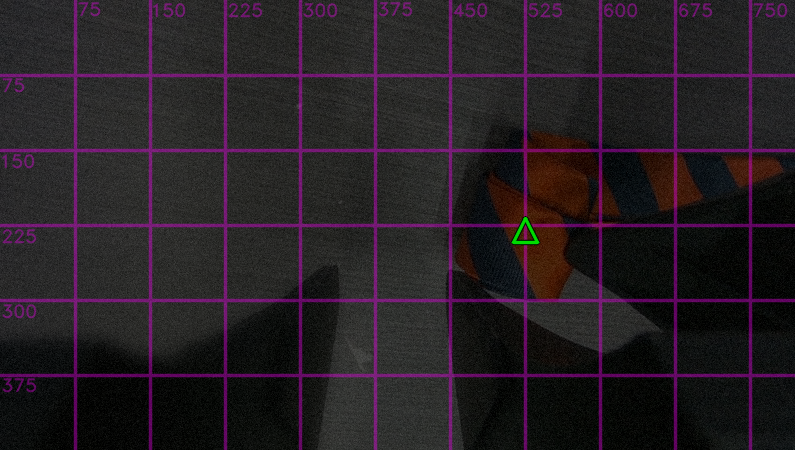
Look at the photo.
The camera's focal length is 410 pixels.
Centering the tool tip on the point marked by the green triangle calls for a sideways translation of 56 mm right.
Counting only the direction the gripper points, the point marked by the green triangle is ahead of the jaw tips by 25 mm.
